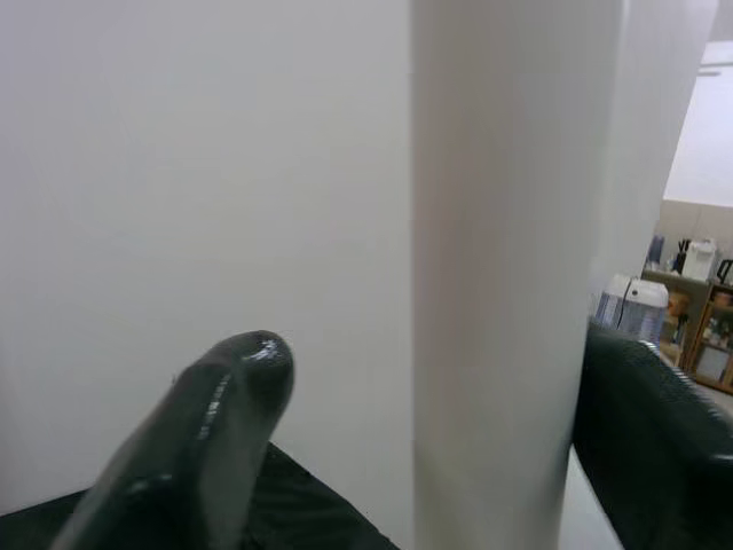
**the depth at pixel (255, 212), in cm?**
54

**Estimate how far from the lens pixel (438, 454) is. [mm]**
76

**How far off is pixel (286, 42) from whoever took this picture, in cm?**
52

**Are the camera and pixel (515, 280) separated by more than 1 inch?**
Yep.

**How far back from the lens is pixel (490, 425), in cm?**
7

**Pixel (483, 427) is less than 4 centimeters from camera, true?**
Nope.

